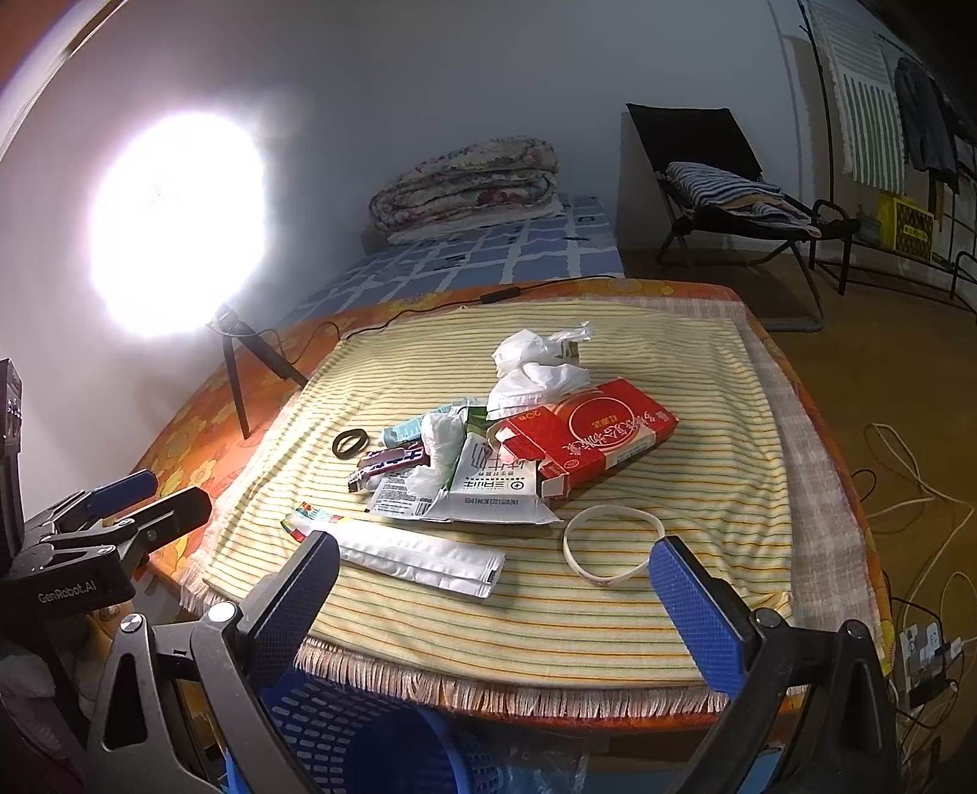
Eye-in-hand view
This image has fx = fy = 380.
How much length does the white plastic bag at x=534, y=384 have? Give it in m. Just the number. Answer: 0.092
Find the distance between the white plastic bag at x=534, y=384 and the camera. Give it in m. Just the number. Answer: 0.330
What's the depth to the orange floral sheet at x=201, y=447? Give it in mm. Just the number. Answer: 509
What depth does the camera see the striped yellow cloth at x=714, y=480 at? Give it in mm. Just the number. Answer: 267
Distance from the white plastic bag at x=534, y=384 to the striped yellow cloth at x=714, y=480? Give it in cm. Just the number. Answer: 17.7
